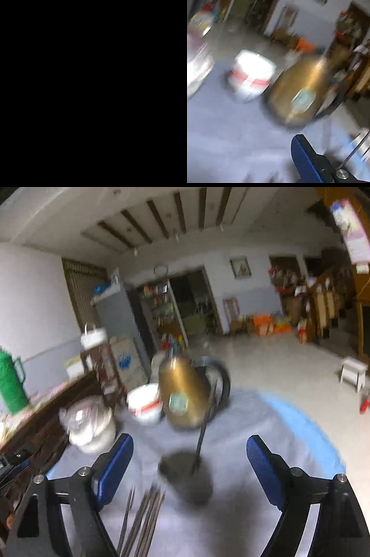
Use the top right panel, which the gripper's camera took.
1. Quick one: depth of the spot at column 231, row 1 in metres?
3.94m
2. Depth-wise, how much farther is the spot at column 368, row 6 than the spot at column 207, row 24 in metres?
2.17m
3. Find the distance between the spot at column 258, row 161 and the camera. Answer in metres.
0.36m
